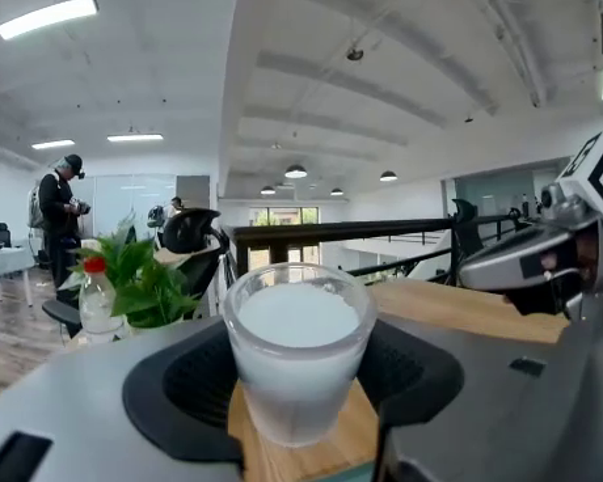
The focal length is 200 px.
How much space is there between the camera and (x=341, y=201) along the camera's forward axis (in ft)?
26.999

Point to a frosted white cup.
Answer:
(296, 346)

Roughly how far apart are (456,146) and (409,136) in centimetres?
151.2

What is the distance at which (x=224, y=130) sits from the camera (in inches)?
79.67

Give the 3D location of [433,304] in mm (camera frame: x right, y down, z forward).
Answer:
(414, 208, 557)

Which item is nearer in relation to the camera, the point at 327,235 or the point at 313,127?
the point at 327,235

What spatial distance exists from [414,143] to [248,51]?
6609mm

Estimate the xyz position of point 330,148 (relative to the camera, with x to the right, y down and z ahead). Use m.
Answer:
(0.999, -3.059, 6.094)

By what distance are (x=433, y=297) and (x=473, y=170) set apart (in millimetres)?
6173

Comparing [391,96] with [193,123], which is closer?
[391,96]

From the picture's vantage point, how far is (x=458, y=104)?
3.396m

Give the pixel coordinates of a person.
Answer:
[58, 222]

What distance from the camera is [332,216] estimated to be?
8150 mm

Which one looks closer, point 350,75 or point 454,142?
point 350,75

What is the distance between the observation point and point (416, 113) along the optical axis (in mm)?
3932

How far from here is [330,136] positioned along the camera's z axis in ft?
17.272

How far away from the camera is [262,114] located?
3993 mm

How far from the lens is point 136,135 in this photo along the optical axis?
290.7 centimetres

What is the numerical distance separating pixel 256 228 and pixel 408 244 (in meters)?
7.139
